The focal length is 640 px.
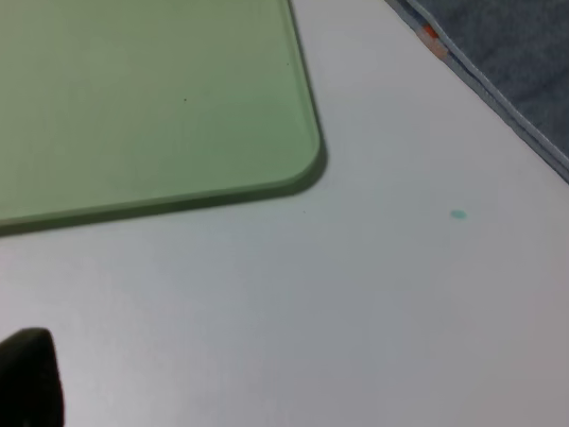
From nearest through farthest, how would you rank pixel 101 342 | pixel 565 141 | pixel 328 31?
pixel 101 342 → pixel 565 141 → pixel 328 31

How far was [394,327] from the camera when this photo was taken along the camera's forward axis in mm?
375

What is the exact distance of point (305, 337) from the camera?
372 millimetres

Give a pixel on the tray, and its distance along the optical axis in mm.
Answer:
[115, 79], 469 mm

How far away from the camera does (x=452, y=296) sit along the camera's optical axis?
0.384 m

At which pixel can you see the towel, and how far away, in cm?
(549, 47), 45.9 cm

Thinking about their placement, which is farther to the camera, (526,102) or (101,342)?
(526,102)

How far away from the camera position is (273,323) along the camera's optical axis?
37.6cm

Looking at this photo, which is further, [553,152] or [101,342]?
[553,152]

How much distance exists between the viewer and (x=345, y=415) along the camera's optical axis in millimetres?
350

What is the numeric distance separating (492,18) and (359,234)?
19.9 centimetres

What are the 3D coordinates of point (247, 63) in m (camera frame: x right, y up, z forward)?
(-0.027, 0.111, 0.477)

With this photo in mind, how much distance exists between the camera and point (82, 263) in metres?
0.397

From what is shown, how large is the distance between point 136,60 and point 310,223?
0.187 m

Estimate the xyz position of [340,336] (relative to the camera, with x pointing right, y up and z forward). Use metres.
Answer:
(0.032, -0.070, 0.372)

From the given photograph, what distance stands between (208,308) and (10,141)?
0.607 ft

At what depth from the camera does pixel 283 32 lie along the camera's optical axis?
0.492 metres

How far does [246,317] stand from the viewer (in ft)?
1.243

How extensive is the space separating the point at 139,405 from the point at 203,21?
0.951 ft
